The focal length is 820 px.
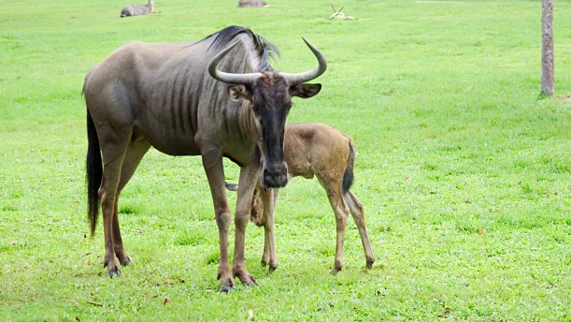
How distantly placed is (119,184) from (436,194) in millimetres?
3978

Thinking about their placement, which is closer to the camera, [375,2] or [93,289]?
[93,289]

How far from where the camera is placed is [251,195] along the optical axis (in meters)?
7.26

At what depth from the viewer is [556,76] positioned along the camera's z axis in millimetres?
18055

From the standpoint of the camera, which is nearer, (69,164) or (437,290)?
(437,290)

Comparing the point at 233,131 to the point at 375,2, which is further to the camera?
the point at 375,2

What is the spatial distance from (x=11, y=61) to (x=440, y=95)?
13.2m

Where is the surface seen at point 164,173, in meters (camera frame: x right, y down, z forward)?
(-1.78, 0.19, 12.06)

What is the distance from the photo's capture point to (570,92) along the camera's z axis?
16183mm

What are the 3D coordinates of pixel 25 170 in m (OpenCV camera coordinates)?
(-3.86, 0.15, 12.21)

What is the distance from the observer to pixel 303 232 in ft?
29.0

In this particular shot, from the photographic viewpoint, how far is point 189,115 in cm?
753

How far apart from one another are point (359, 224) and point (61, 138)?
8459 mm

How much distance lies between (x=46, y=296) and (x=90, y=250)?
1.54 meters

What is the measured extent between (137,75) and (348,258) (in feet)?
8.80

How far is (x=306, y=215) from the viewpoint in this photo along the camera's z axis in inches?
372

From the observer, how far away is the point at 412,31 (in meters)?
26.1

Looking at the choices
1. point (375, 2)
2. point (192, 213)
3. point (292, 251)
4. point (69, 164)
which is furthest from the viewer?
point (375, 2)

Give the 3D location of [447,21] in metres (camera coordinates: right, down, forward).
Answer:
(5.54, -4.79, 28.11)

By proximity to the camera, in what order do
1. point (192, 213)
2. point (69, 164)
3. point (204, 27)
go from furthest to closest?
point (204, 27) > point (69, 164) > point (192, 213)

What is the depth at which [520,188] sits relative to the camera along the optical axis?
1007 cm

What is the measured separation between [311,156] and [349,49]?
16.6 m

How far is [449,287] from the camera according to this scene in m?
6.70
